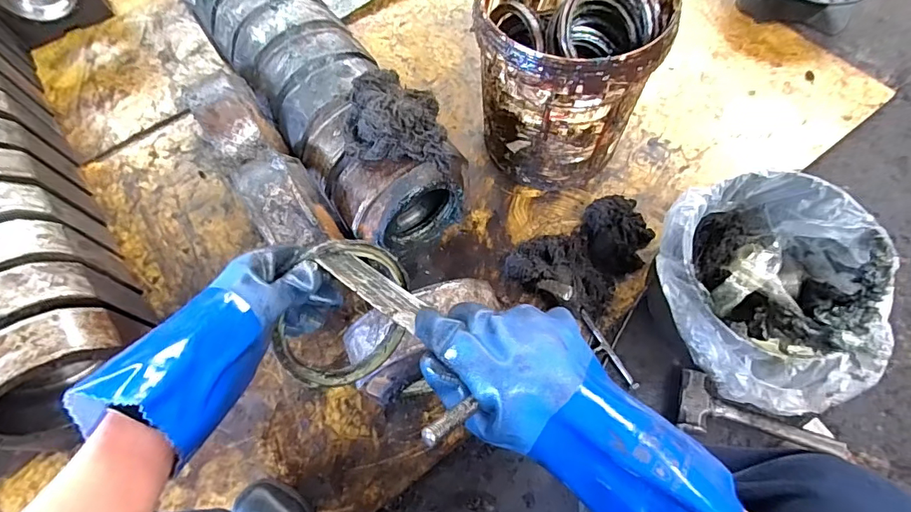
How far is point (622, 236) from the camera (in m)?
0.856
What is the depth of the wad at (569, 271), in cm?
85.9
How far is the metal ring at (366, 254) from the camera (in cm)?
50.6
